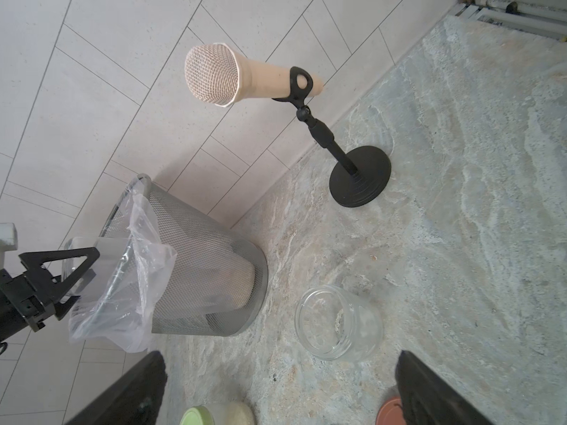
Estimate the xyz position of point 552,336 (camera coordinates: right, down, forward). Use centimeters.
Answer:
(26.2, 11.2, 23.3)

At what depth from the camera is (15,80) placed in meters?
0.390

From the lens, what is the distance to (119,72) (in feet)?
1.397

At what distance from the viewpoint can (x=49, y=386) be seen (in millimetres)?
592

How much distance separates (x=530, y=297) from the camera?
0.253 meters

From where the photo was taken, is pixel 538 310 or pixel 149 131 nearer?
pixel 538 310

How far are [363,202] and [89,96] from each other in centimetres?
52.5

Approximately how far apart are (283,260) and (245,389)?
0.790 feet

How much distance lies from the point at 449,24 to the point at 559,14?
0.148m

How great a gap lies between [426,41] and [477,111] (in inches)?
7.98

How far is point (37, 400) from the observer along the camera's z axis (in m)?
0.564

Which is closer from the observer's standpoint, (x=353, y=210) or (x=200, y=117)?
(x=353, y=210)

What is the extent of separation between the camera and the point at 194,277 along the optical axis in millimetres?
395

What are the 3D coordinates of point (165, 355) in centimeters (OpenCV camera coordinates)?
(-35.0, 39.6, 67.4)

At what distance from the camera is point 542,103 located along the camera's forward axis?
0.316 metres

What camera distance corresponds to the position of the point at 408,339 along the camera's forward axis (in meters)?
0.305

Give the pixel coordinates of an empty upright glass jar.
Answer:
[338, 321]

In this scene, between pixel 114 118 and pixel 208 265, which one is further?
pixel 114 118
